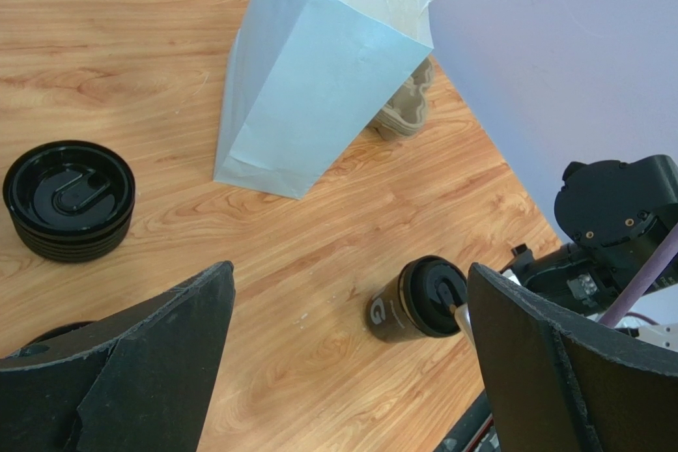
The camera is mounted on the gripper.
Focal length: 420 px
**Question:** Left or right: which way must the jaws travel to line up with the cup seen at (x=411, y=309)?
**Answer:** right

**Question:** Left/right offset of the black lid seen at (x=69, y=180) with respect to the end effector in cm?
**Answer:** left 23.9

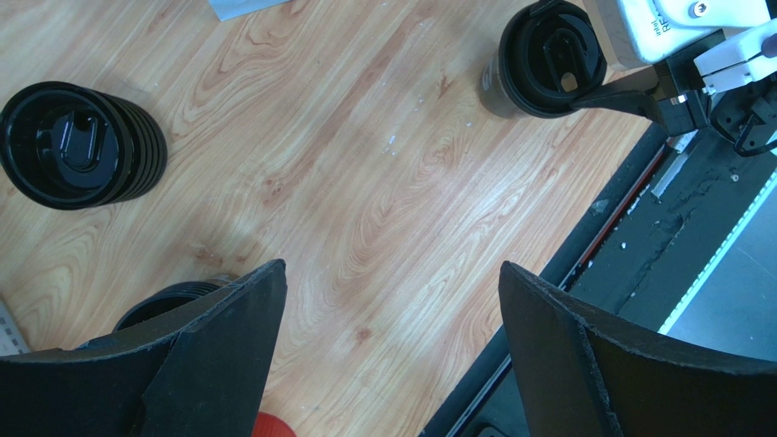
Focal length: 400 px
**Question:** Left or right: which way must the jaws travel to line up with the black round lid seen at (x=65, y=152)?
**Answer:** left

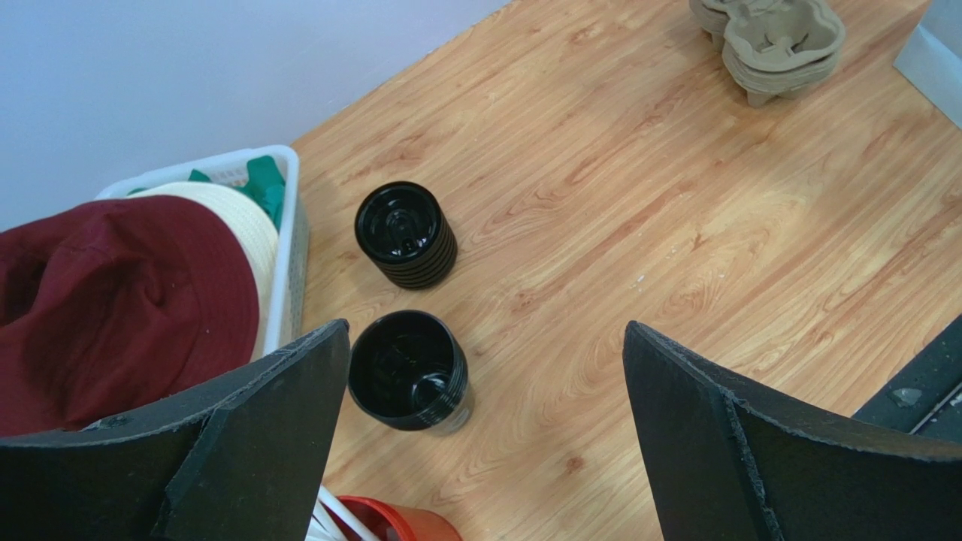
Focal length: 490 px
**Question:** Left or right: which way must the jaws travel to line up with the maroon hat?
**Answer:** left

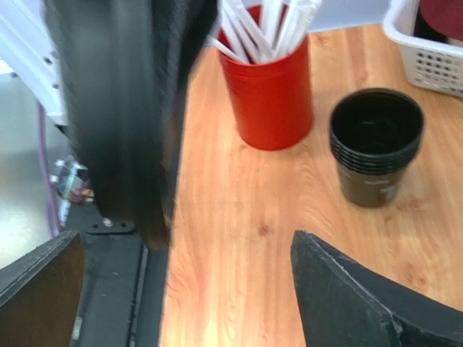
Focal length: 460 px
**Question:** Left or right: which way must the jaws travel to line up with the dark cup seen at (x=376, y=118)?
**Answer:** right

